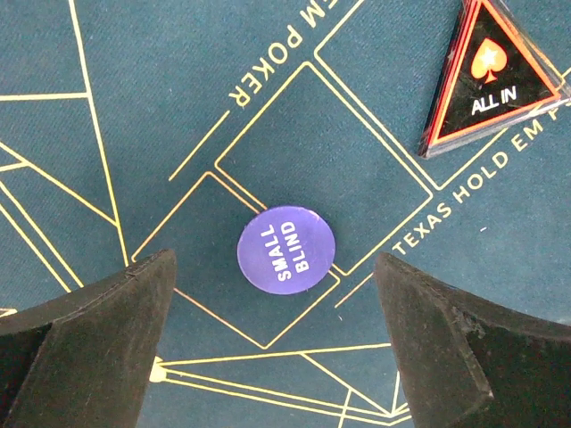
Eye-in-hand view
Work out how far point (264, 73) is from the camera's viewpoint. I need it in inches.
5.7 in
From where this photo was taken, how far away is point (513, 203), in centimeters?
17.7 cm
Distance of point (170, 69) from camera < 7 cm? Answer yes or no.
no
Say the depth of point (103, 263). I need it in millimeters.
169 mm
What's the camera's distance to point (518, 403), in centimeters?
6.3 cm
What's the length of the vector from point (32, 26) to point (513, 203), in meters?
0.228 m
